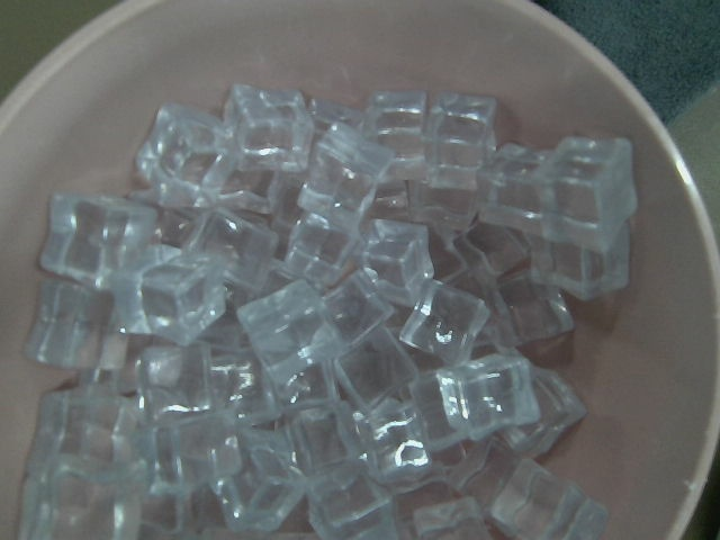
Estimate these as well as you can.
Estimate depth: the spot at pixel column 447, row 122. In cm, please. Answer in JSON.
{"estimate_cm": 17.8}
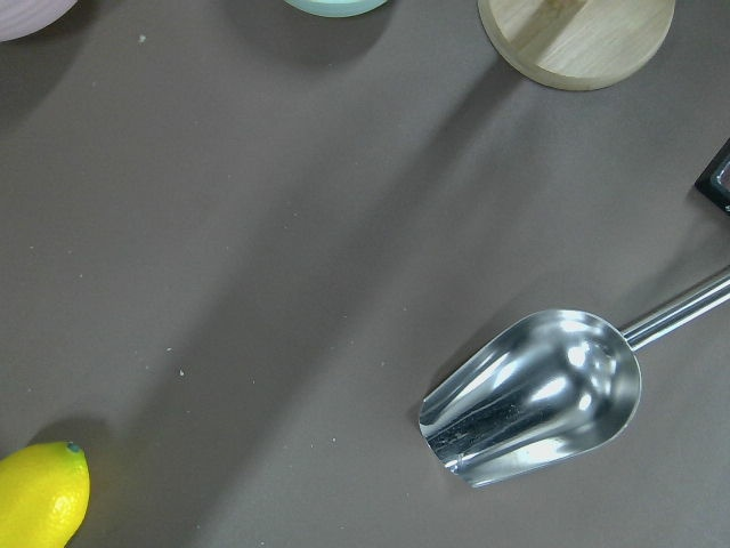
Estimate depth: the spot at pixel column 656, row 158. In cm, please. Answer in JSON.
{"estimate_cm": 39.3}
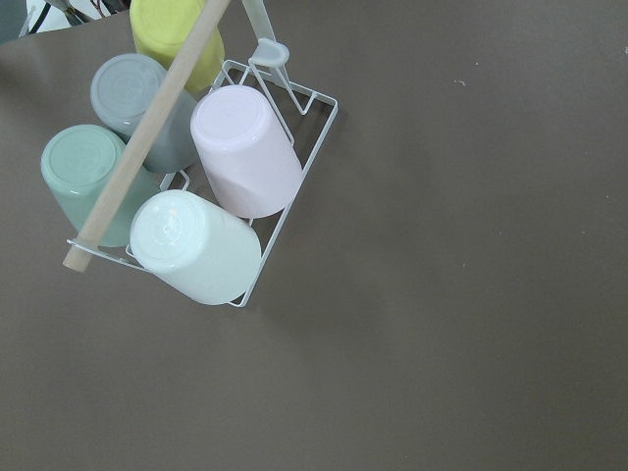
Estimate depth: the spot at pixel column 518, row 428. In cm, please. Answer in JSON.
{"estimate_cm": 39.6}
